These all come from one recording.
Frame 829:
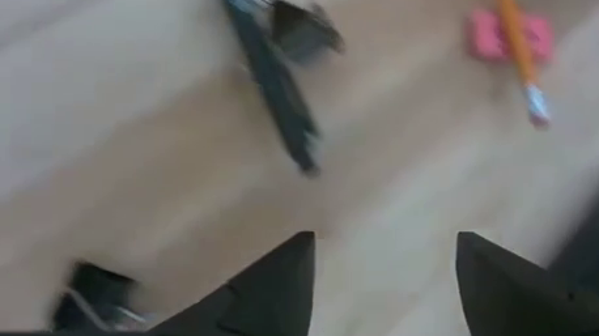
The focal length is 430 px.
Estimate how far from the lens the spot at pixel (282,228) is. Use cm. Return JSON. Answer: {"value_cm": 17.5}
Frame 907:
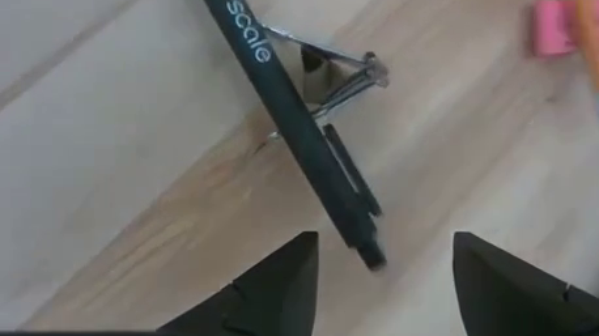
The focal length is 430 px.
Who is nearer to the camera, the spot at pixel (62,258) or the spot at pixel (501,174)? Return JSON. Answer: {"value": "spot at pixel (62,258)"}
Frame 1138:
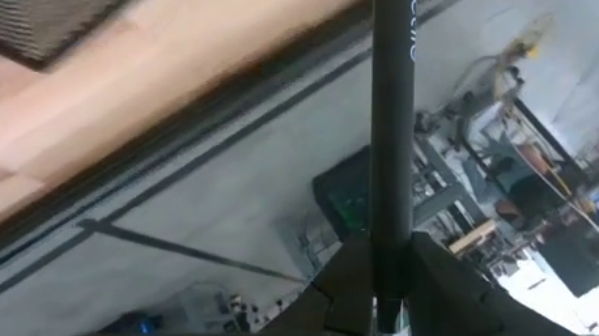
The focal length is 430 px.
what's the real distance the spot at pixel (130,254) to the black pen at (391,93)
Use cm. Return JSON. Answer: {"value_cm": 249.8}
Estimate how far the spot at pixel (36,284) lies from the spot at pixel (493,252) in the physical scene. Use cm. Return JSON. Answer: {"value_cm": 261.6}
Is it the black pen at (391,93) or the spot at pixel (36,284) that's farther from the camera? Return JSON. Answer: {"value": "spot at pixel (36,284)"}
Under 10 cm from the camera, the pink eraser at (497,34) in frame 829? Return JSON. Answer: {"value": false}
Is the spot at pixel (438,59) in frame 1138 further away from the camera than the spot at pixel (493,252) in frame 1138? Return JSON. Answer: {"value": false}
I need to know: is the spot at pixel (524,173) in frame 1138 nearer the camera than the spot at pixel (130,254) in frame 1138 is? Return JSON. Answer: {"value": false}
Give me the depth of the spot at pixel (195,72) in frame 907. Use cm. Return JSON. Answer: {"value_cm": 13.0}
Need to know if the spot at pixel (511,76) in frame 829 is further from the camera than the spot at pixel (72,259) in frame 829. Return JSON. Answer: {"value": true}
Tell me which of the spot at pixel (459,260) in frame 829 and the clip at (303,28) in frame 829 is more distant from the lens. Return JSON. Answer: {"value": "clip at (303,28) in frame 829"}
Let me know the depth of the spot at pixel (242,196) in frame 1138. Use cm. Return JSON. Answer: {"value_cm": 248.3}
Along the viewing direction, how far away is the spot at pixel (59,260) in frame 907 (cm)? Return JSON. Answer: {"value_cm": 12.5}
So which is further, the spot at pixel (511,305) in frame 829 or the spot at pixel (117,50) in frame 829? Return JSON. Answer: {"value": "spot at pixel (117,50) in frame 829"}
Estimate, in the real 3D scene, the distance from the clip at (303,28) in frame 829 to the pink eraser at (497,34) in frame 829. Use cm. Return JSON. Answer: {"value_cm": 10.4}
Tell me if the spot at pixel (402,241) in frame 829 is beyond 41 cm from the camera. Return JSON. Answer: {"value": false}
